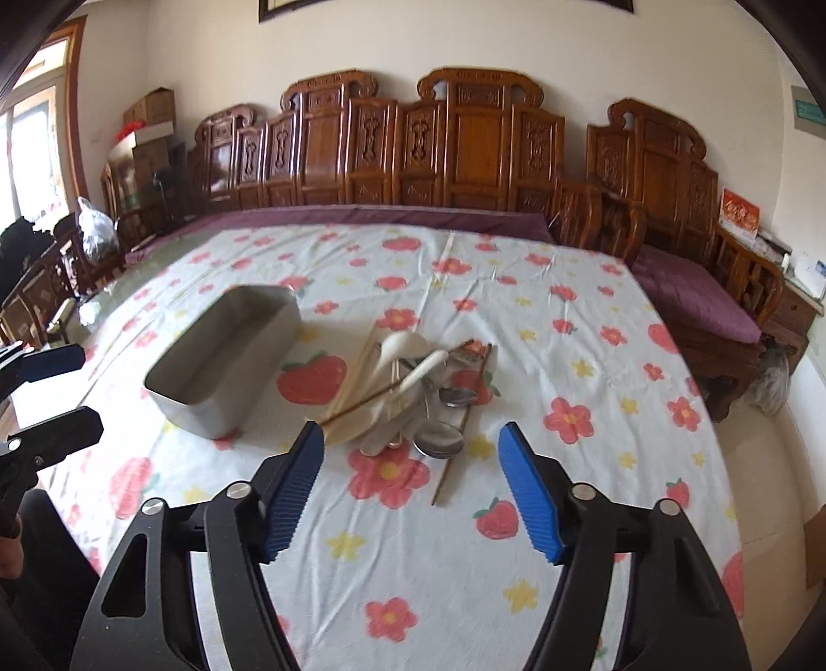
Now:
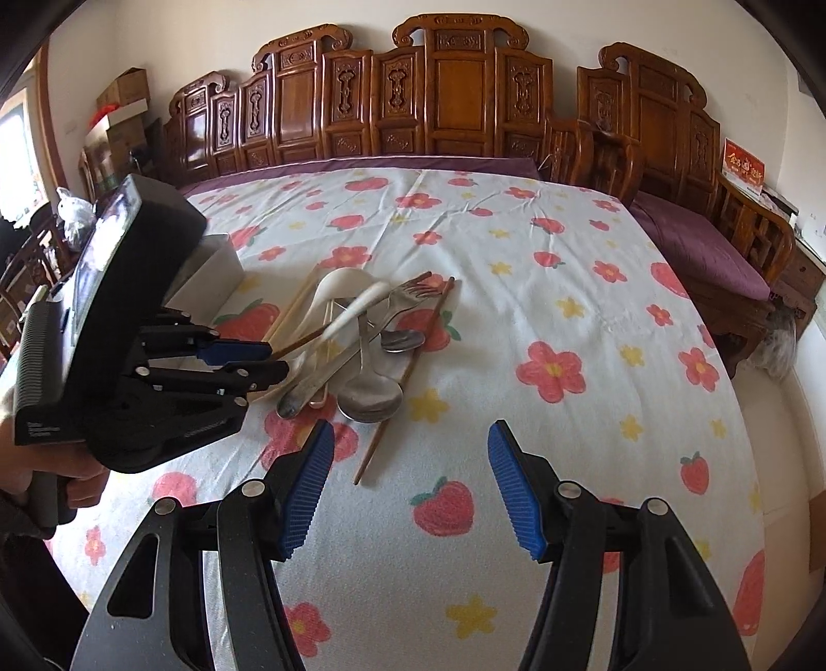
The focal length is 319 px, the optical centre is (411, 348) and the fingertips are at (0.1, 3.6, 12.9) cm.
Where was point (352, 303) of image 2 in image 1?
[418, 365]
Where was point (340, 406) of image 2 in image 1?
[417, 447]
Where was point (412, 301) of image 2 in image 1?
[461, 363]
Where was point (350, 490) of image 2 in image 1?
[428, 509]
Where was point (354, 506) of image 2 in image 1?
[431, 521]
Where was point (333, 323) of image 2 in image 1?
[403, 381]
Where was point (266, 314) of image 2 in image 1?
[333, 366]
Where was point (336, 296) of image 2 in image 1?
[400, 357]
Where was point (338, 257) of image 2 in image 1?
[390, 318]
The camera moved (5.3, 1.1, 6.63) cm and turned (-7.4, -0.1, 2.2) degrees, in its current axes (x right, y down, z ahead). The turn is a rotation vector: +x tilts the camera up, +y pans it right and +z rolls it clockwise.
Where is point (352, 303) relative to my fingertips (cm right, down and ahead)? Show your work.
Match in image 1: (418, 365)
Lens distortion: small
Corrected for the turn = (418, 365) rotated by (7.4, 0.1, -2.2) degrees = (418, 323)
Shift in x = 418 - 352 = 66 px
Pixels from centre = 418 - 411 = 7 px
Depth = (focal length * move right - pixels from centre * move ahead) / shift = (319 * 5.3 - 7 * 6.63) / 66 = (1690.7 - 46.41) / 66 = 1644.29 / 66 = 24.9 cm
Right of the camera ≈ -4.7 cm
Down from the camera ≈ -3.6 cm
Offset = (right, down, depth) - fingertips = (-4.7, -3.6, 24.9) - (0.1, 3.6, 12.9) = (-4.8, -7.2, 12.0) cm
Is that point where the fingertips would close? no
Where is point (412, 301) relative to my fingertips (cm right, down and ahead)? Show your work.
Match in image 1: (461, 363)
Lens distortion: small
Corrected for the turn = (461, 363) rotated by (7.4, 0.1, -2.2) degrees = (461, 320)
Shift in x = 461 - 412 = 49 px
Pixels from centre = 461 - 411 = 50 px
Depth = (focal length * move right - pixels from centre * move ahead) / shift = (319 * 5.3 - 50 * 6.63) / 49 = (1690.7 - 331.5) / 49 = 1359.2 / 49 = 27.7 cm
Right of the camera = (x - centre x) * depth / focal length = (412 - 411) * 27.7 / 319 = 0.1 cm
Down from the camera = (y - centre y) * depth / focal length = (301 - 348) * 27.7 / 319 = -4.1 cm
Offset = (right, down, depth) - fingertips = (0.1, -4.1, 27.7) - (0.1, 3.6, 12.9) = (0.0, -7.7, 14.8) cm
Is that point where the fingertips would close? no
